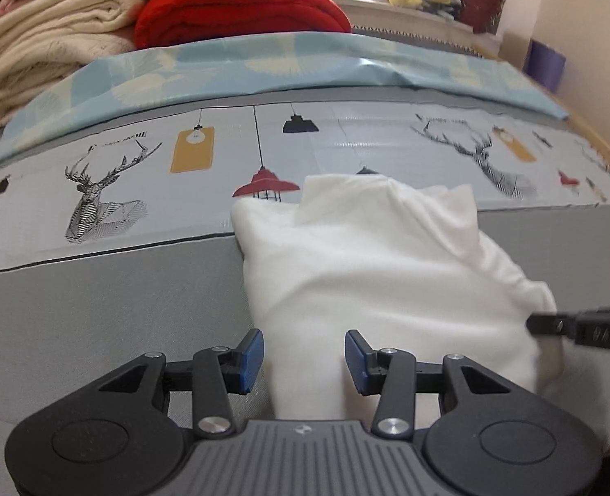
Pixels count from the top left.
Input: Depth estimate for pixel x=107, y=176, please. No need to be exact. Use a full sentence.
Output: Pixel x=107, y=176 has a depth from the camera of 16 in.
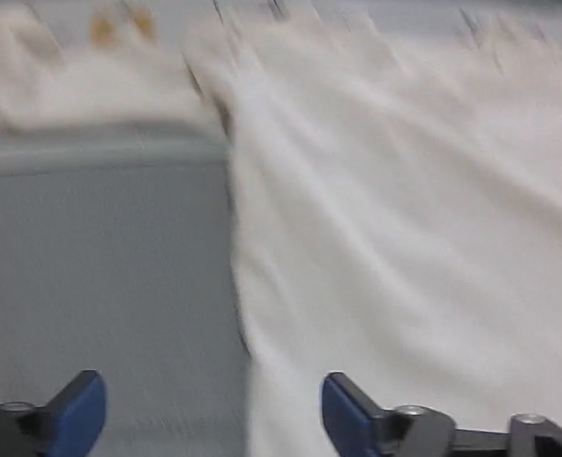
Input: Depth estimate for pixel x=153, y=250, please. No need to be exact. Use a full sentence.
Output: Pixel x=153, y=250 has a depth from the camera of 12 in.
